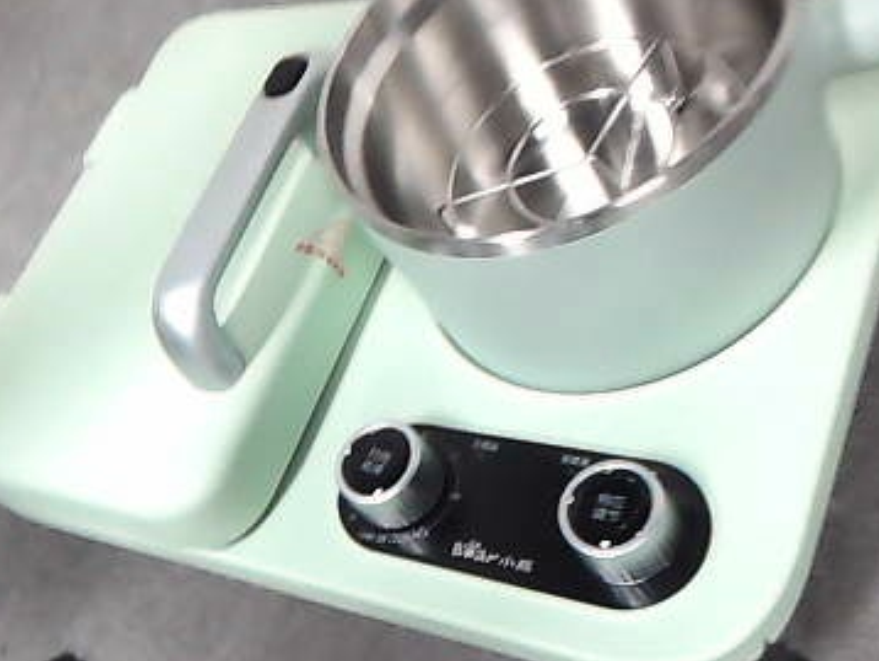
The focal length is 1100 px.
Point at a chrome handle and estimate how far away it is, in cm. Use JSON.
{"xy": [197, 345], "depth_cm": 38.9}
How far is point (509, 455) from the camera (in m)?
0.37
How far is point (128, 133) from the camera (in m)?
0.52
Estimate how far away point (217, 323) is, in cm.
39.4
